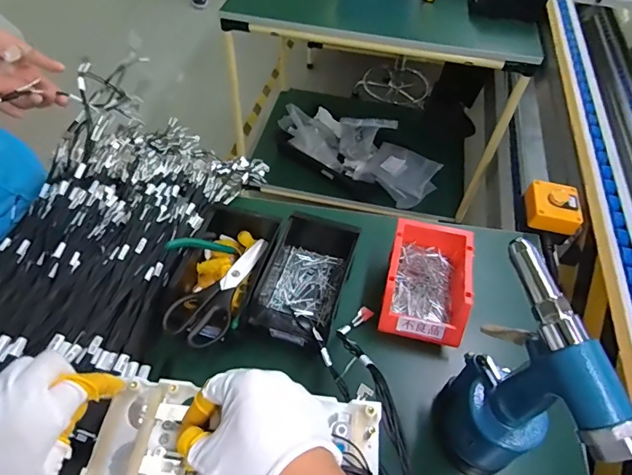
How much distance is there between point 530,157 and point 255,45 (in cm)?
156.6

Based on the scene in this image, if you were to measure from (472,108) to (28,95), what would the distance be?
6.216 feet

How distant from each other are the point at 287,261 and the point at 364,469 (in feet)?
1.164

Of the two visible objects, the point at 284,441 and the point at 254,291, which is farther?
the point at 254,291

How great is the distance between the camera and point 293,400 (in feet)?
1.113

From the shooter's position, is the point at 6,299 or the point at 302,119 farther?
the point at 302,119

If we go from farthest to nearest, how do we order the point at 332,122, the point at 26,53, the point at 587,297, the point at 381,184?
the point at 332,122 → the point at 381,184 → the point at 587,297 → the point at 26,53

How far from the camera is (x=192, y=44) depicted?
8.046 ft

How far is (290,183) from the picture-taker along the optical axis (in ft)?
5.864

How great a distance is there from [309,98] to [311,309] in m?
1.721

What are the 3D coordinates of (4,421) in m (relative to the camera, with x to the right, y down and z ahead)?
(-0.198, 0.117, 0.282)

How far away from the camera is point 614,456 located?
298 mm

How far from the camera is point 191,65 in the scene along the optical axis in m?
2.434

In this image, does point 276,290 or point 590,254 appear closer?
point 276,290

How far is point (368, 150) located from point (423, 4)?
56.1 cm

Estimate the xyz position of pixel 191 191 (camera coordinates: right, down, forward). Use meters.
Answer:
(-0.197, -0.072, 0.697)

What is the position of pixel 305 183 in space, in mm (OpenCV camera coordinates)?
(-42, -213, 1761)

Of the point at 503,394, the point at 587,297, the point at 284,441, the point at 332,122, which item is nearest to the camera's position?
the point at 284,441

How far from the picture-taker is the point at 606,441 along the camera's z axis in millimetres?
298

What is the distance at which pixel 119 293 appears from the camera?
588mm

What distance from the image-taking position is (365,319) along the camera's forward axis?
62.4 centimetres

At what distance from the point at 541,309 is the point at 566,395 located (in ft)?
0.212

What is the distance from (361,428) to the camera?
1.256 feet
